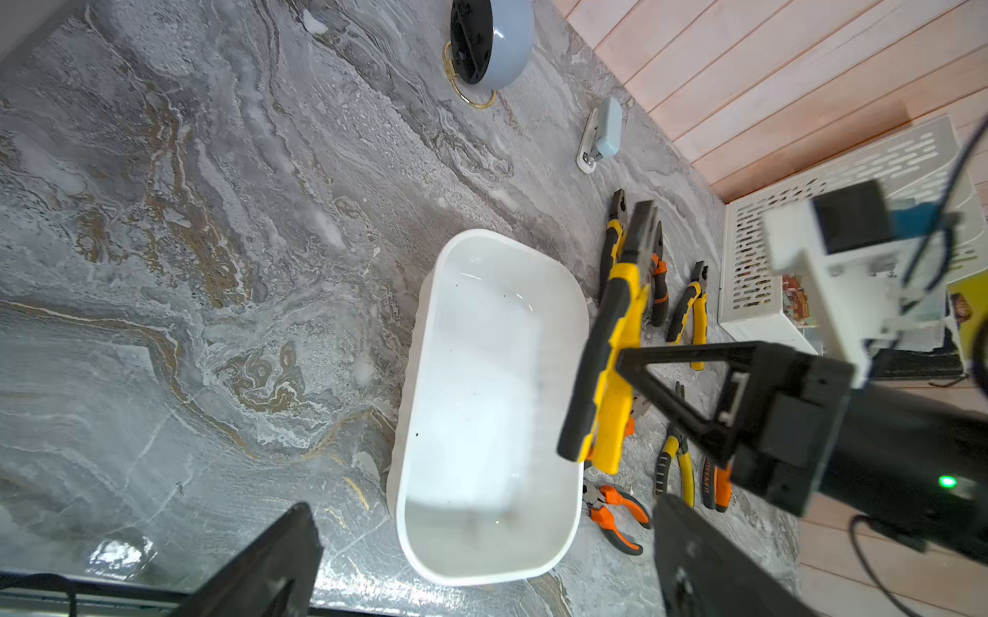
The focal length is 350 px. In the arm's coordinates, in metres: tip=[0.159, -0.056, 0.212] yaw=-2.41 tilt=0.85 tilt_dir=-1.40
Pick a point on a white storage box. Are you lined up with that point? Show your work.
White storage box: pixel (481, 483)
Going straight down, the gripper lands at: (346, 439)
Offset right in the picture ~ 0.118 m
Offset up in the picture ~ -0.041 m
Picture right, in the arm's axes = (cos(yaw), sin(yaw)) = (cos(-2.41), sin(-2.41)) = (-0.744, -0.668)
Picture up, in the arm's axes = (-sin(yaw), cos(yaw)) = (0.668, -0.744)
Move = offset right * picture right + offset up * picture up = 0.118 * (-0.744, -0.668) + (-0.041) * (0.668, -0.744) = (-0.115, -0.048) m
New position = tip + move = (0.159, -0.056) + (-0.115, -0.048) = (0.044, -0.104) m
Length of the move = sqrt((-0.115)**2 + (-0.048)**2) = 0.125 m
Lined up (within 0.02 m)? 0.125 >= 0.02, so no
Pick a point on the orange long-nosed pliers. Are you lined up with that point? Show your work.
Orange long-nosed pliers: pixel (605, 495)
Going straight down, the gripper lands at: (346, 439)
Offset right in the picture ~ 0.263 m
Offset up in the picture ~ -0.067 m
Picture right, in the arm's axes = (cos(yaw), sin(yaw)) = (cos(-2.41), sin(-2.41)) = (-0.744, -0.668)
Picture up, in the arm's axes = (-sin(yaw), cos(yaw)) = (0.668, -0.744)
Move = offset right * picture right + offset up * picture up = 0.263 * (-0.744, -0.668) + (-0.067) * (0.668, -0.744) = (-0.240, -0.126) m
New position = tip + move = (0.159, -0.056) + (-0.240, -0.126) = (-0.081, -0.182) m
Length of the move = sqrt((-0.240)**2 + (-0.126)**2) = 0.271 m
Lined up (within 0.02 m)? 0.271 >= 0.02, so no
